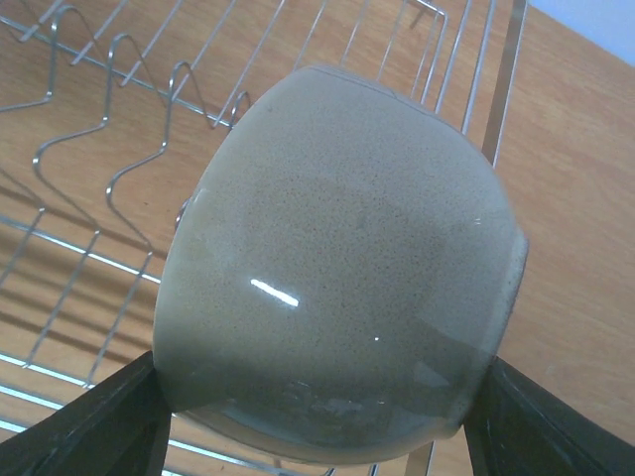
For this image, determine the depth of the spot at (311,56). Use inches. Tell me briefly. Relative to the camera, the spot at (311,56) sits at a depth of 12.6in.
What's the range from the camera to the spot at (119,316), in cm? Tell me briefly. The camera sees the spot at (119,316) at a depth of 23.1cm.
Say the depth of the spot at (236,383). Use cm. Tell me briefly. The spot at (236,383) has a depth from the camera of 7.6cm.
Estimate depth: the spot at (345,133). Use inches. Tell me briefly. The spot at (345,133) has a depth from the camera of 3.1in.
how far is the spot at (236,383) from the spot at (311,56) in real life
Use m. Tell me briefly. distance from the spot at (311,56) to the spot at (236,383) is roughly 0.300m
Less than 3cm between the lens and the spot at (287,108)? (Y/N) N
